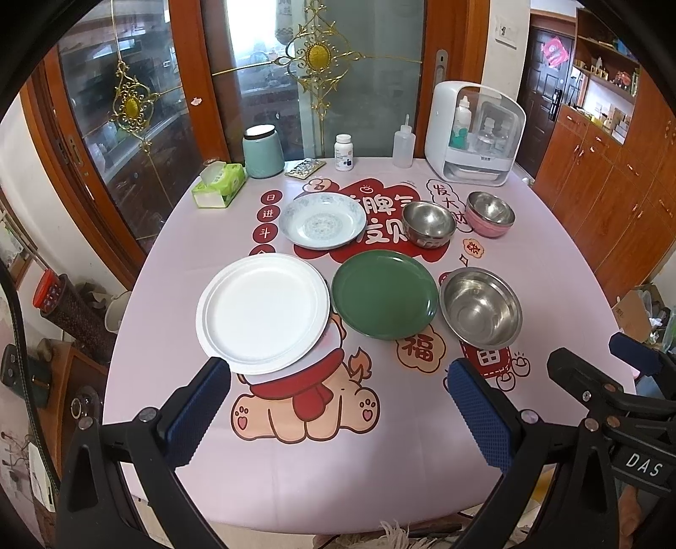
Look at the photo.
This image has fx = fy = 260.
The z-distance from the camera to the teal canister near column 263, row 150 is 60.7cm.
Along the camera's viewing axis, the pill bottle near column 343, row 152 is 63.3cm out.
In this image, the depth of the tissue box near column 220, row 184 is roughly 57.2cm.
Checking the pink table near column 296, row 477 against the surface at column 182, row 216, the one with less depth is the pink table near column 296, row 477.
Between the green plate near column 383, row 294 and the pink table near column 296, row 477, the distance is 31.3cm.
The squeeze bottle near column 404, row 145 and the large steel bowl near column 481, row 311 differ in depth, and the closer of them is the large steel bowl.
